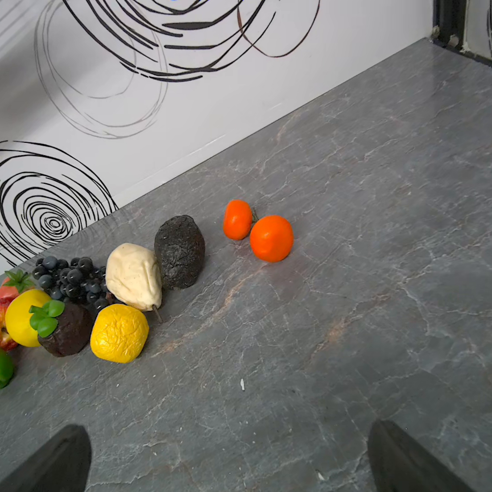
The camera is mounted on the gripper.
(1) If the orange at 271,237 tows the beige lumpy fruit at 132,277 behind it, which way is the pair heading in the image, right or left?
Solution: right
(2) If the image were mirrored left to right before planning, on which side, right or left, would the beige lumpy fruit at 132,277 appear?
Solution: right
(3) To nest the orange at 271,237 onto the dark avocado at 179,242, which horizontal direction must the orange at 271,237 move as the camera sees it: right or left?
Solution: left
